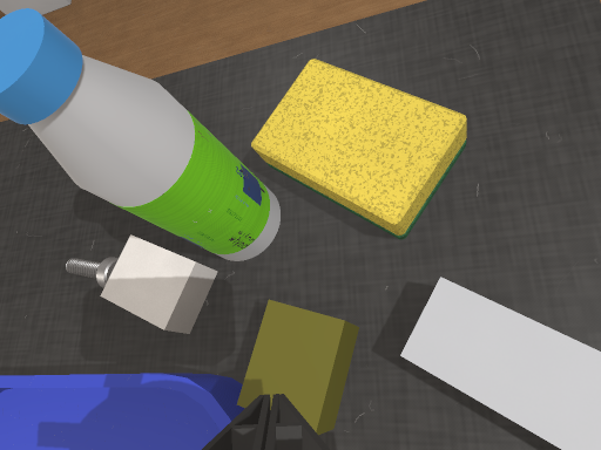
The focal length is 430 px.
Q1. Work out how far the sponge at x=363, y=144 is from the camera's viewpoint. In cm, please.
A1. The sponge at x=363, y=144 sits about 20.4 centimeters away.

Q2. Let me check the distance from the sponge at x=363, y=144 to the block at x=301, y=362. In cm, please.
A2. approx 10.4 centimeters

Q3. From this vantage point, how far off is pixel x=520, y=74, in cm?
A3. Pixel x=520, y=74 sits about 21.6 centimeters away.

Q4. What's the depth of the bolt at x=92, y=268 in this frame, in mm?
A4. 255 millimeters, roughly.

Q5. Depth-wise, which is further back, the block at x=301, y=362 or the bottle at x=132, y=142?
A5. The block, by depth.

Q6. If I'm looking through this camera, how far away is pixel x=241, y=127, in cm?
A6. That's 26.9 centimeters.

